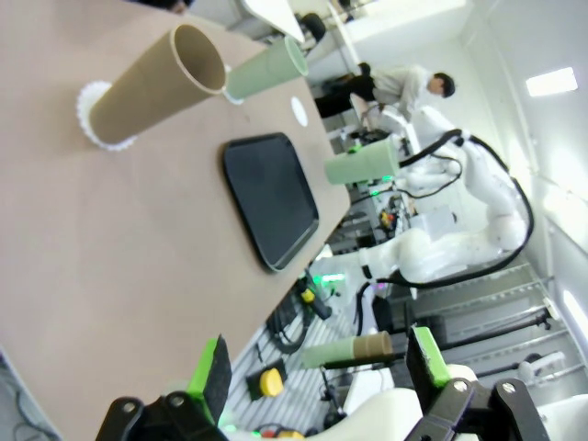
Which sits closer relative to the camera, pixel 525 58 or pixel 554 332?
pixel 525 58

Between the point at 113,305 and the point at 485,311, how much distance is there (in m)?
4.540

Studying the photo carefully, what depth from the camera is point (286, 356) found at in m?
0.850

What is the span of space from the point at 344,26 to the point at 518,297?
4058 mm

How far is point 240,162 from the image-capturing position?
625mm

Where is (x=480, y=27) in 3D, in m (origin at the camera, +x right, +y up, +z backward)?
(2.349, 2.492, -3.206)

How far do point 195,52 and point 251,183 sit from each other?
0.333 meters

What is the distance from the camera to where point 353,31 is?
3449 millimetres

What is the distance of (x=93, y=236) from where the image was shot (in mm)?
316

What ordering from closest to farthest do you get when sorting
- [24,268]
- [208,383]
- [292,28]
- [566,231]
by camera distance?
[208,383] → [24,268] → [292,28] → [566,231]

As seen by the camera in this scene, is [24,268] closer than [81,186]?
Yes

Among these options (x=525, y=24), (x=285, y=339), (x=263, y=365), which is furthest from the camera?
(x=525, y=24)

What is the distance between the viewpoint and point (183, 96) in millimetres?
295

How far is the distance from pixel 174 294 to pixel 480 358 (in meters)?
3.803

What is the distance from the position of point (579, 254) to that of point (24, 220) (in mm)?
4149

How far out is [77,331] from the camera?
0.270m

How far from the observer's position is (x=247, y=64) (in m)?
0.608

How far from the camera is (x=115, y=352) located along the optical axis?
11.85 inches

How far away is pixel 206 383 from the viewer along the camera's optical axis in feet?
0.344

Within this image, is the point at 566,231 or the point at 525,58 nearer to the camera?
the point at 525,58

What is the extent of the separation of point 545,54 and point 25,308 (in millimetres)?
3640

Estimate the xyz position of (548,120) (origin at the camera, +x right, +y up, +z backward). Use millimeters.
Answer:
(2643, 1089, -2627)

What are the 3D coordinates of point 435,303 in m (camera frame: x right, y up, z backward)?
(2.006, -1.091, -4.361)
